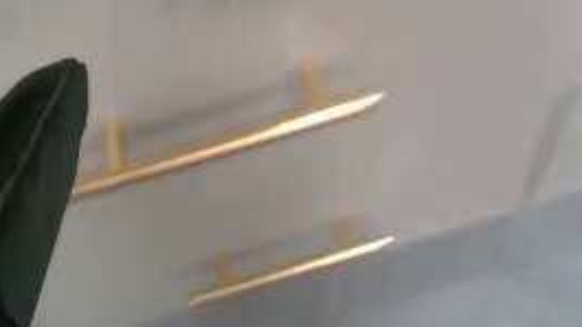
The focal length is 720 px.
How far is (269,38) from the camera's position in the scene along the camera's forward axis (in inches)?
13.61

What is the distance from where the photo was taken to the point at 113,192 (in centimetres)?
43.2

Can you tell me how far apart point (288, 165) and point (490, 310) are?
1.275 feet

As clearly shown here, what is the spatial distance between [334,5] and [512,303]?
0.516 m

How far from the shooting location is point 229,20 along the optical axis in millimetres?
326

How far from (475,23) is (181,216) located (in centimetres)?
23.1

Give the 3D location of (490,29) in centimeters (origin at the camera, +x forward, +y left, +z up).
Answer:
(39.5, -11.2, 7.6)

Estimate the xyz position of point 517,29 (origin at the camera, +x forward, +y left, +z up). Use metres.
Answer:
(0.404, -0.129, 0.077)

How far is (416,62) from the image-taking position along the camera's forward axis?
40.3 cm

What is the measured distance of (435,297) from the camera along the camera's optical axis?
2.541ft

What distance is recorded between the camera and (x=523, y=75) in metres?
0.454

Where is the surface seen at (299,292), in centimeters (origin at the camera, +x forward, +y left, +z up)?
(80.8, -1.0, -14.0)

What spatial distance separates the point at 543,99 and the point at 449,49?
0.425 feet

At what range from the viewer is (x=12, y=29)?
0.295 meters

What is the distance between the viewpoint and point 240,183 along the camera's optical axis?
468mm

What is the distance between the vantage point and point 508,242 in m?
0.782
